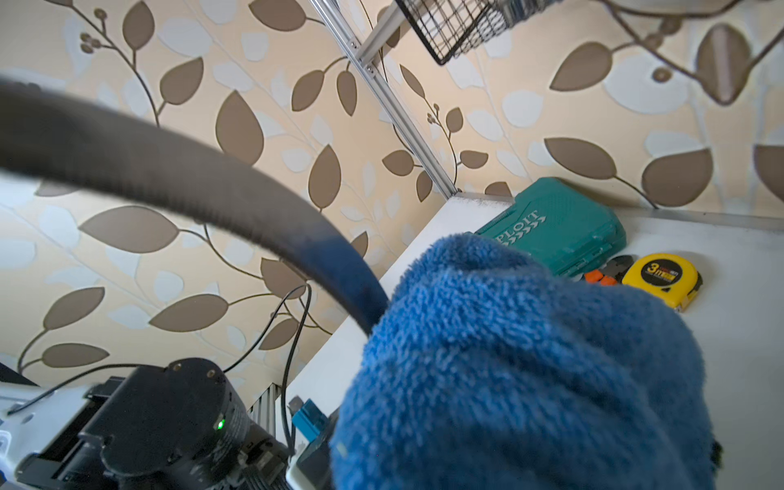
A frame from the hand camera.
Prompt: Suppose the robot wants the yellow tape measure to leave its view as fast as possible. Should it rotate the camera left or right?
Response: Left

Prompt: If the yellow tape measure swapped spots with whatever lies at the centre of the frame, would the centre item head right or left?
Response: Right

